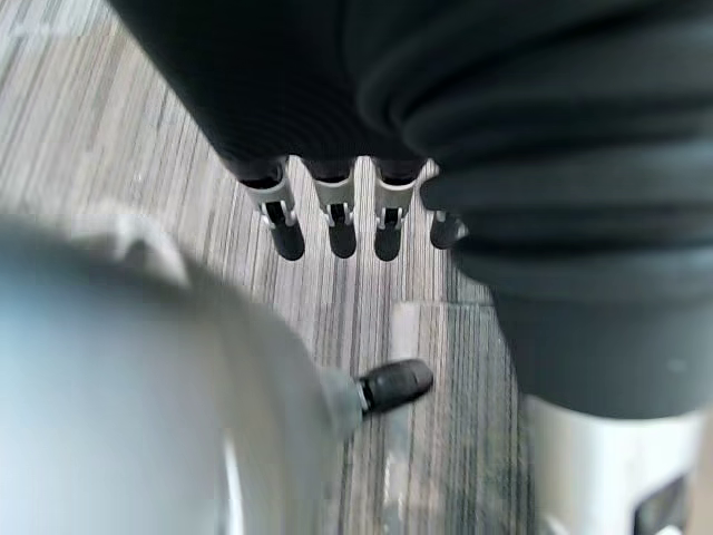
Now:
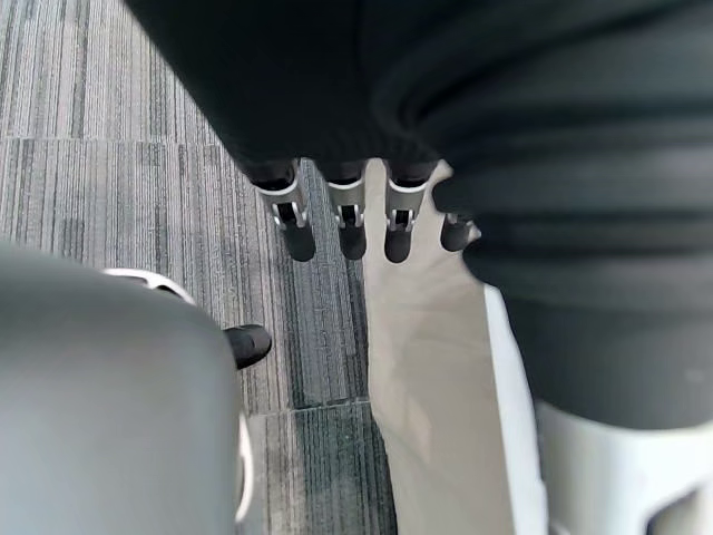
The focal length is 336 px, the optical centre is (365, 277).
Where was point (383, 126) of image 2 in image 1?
on the gripper
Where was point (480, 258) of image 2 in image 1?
on the gripper
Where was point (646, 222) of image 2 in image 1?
on the gripper
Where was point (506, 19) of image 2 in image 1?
on the gripper
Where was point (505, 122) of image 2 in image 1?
on the gripper
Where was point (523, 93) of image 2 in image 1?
on the gripper
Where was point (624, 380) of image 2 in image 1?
on the gripper
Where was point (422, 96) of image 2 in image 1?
on the gripper
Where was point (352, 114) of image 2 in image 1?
on the gripper
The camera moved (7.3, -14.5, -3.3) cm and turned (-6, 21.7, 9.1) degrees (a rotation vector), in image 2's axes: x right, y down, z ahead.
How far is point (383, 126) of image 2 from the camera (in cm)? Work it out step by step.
In image 1: it moves with the camera, so can't triangulate
Estimated depth ~ 7.3 cm
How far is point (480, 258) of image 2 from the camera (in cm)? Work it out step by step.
In image 1: it moves with the camera, so can't triangulate
Estimated depth ~ 6.3 cm
